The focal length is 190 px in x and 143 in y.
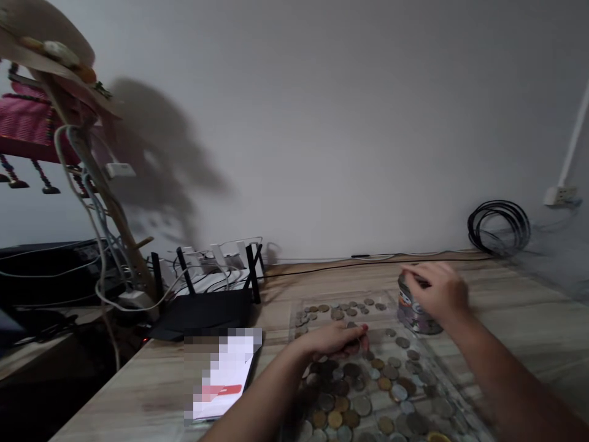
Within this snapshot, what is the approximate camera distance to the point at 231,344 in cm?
44.5

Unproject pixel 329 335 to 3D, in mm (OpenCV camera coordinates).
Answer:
(56, 236, 298)

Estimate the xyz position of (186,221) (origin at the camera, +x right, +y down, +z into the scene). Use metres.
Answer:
(-0.382, 0.003, 0.755)

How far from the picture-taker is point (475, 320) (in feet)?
0.775

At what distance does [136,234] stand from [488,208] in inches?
54.11

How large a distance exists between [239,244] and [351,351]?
0.475m

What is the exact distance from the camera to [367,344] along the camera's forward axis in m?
0.317

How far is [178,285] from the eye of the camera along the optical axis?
25.53 inches

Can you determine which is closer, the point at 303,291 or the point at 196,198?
the point at 303,291

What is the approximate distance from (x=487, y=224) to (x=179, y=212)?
1.193 metres

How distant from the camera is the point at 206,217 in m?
0.758

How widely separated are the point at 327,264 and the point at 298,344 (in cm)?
46.2

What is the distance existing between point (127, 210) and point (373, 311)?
91.9cm

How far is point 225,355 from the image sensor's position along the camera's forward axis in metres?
0.443

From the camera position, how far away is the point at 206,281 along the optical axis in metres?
0.655

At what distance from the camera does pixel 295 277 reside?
676 millimetres

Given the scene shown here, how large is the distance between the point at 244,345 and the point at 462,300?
451 mm

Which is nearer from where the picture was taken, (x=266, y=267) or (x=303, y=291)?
(x=303, y=291)

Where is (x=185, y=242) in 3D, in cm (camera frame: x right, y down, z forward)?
(-40.2, 10.6, 78.7)

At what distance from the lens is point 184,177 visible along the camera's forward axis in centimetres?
68.6
